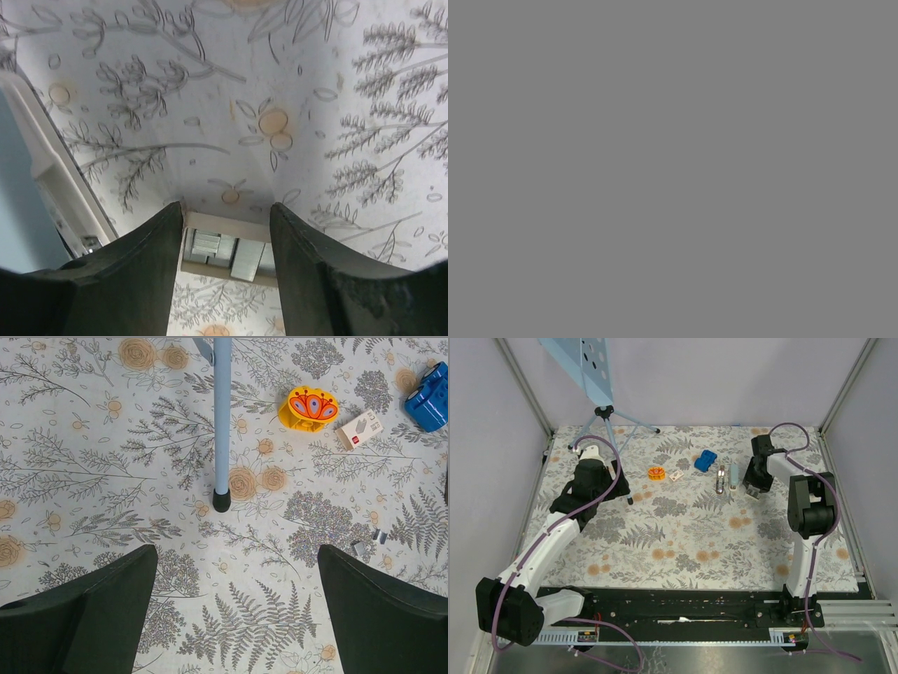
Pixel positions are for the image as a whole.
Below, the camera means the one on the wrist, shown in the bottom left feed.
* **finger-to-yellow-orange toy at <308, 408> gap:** 24.4 cm
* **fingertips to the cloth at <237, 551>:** 18.7 cm
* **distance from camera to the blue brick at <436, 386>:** 38.9 cm
